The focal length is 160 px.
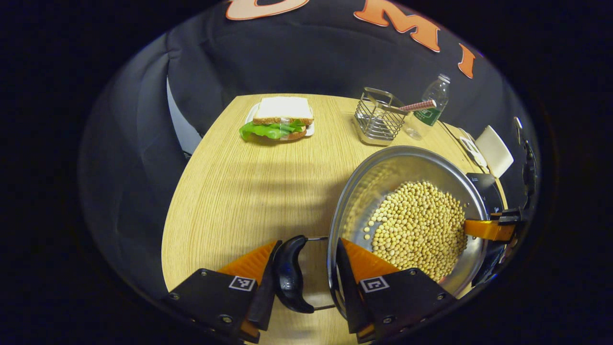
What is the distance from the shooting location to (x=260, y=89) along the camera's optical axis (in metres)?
0.458

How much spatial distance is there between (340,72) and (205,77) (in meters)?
0.489

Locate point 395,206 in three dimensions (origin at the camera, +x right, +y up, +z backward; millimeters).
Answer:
(131, -51, -192)

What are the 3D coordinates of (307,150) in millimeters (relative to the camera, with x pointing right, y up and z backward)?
(4, 49, -258)

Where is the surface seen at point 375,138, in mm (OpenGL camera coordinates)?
(134, 81, -267)

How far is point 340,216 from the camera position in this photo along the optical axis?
0.406 feet

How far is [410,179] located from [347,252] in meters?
0.168

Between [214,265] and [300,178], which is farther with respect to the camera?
[300,178]

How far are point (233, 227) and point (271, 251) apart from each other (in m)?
0.079

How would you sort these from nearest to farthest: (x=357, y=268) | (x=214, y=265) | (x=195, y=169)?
1. (x=357, y=268)
2. (x=214, y=265)
3. (x=195, y=169)

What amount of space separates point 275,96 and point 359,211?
424mm

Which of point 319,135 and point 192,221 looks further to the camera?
point 319,135

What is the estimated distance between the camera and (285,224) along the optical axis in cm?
18.0

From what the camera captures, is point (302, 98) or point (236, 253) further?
point (302, 98)

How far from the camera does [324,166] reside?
239 millimetres

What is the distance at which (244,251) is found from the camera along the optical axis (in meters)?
0.153

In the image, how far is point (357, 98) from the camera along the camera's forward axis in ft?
1.561

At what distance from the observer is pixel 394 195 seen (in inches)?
7.88

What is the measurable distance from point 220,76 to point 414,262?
76.2 centimetres

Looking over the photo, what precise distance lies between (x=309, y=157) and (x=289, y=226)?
5.07 inches

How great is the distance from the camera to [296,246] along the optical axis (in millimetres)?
121

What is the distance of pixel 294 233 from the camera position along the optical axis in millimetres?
174

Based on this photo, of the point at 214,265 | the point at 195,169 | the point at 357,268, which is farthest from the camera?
the point at 195,169
